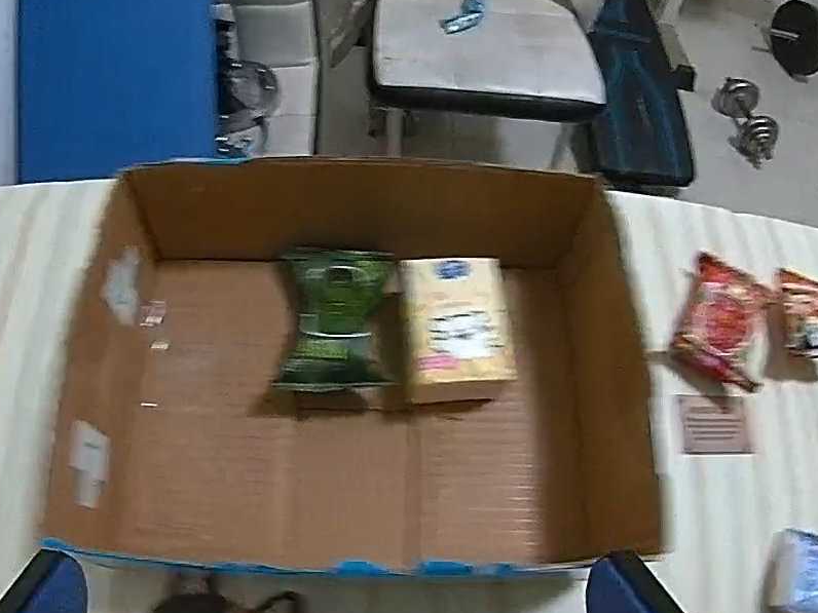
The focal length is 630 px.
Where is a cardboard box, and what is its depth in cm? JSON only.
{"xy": [457, 357], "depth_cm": 39.5}
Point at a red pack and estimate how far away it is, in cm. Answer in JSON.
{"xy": [726, 302], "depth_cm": 44.3}
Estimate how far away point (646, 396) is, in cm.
32.8
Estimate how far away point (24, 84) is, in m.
0.756
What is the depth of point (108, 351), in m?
0.392
